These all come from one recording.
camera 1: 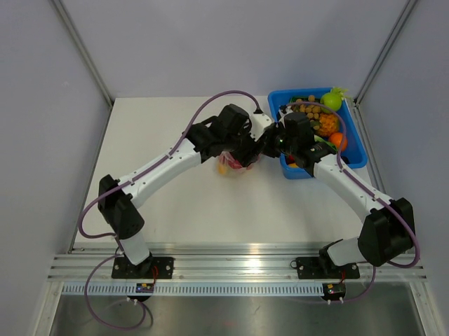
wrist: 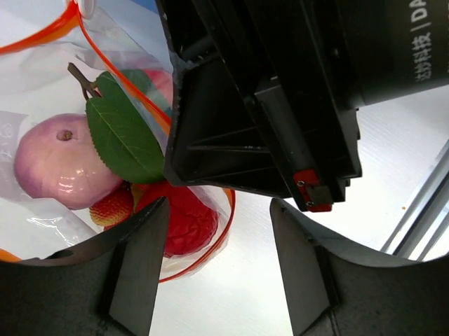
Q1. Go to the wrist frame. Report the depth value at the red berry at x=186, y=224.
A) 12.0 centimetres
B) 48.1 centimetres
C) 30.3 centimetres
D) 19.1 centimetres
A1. D

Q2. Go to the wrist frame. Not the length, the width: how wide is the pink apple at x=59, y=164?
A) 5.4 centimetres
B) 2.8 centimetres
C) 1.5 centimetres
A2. A

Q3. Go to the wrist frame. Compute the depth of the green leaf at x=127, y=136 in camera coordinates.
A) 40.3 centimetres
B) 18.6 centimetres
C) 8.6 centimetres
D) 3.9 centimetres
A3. B

